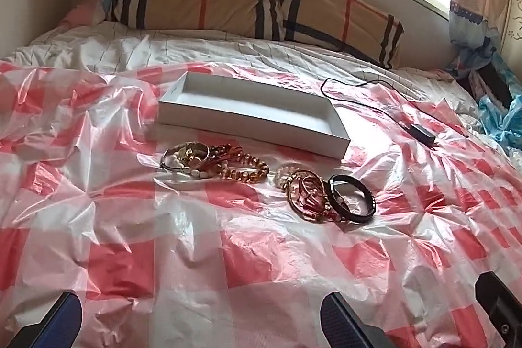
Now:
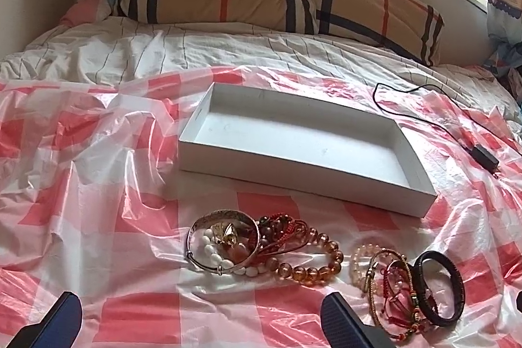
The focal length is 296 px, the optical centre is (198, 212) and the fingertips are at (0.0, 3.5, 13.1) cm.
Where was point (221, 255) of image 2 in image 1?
[184, 164]
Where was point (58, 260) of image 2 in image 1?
[76, 163]
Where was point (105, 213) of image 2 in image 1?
[107, 141]
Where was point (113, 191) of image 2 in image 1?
[113, 130]
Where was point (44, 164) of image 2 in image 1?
[62, 116]
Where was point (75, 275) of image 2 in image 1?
[87, 173]
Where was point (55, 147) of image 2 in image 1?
[70, 106]
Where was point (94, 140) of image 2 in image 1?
[101, 100]
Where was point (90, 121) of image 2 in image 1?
[96, 91]
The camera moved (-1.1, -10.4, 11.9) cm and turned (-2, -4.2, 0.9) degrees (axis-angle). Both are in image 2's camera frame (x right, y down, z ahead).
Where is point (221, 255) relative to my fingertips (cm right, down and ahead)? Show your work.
Same point in image 1: (184, 164)
Lens distortion: small
With the camera's turn undone = (184, 164) rotated by (2, 4.2, -0.9) degrees = (205, 153)
Disparity in y = 153 - 255 = -102 px
Pixels from centre = 153 - 212 = -59 px
Depth = (focal length * move down - pixels from centre * move ahead) / disparity = (296 * (-10.4) - (-59) * 11.9) / (-102) = (-3078.4 - (-702.1)) / (-102) = -2376.3 / (-102) = 23.3 cm
Right of the camera = (x - centre x) * depth / focal length = (221 - 198) * 23.3 / 296 = 1.8 cm
Down from the camera = (y - centre y) * depth / focal length = (255 - 212) * 23.3 / 296 = 3.4 cm
Offset = (right, down, depth) - fingertips = (1.8, 3.4, 23.3) - (0.0, 3.5, 13.1) = (1.8, -0.1, 10.2) cm
Is that point where the fingertips would close? no
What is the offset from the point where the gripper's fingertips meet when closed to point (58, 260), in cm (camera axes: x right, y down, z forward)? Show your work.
Same point in image 1: (76, 163)
Lens distortion: too large to triangulate
Depth ≈ 21.0 cm
Right of the camera ≈ -10.9 cm
Down from the camera ≈ 3.8 cm
Offset = (right, down, depth) - fingertips = (-10.9, 3.8, 21.0) - (0.0, 3.5, 13.1) = (-10.9, 0.3, 7.9) cm
Is that point where the fingertips would close? no
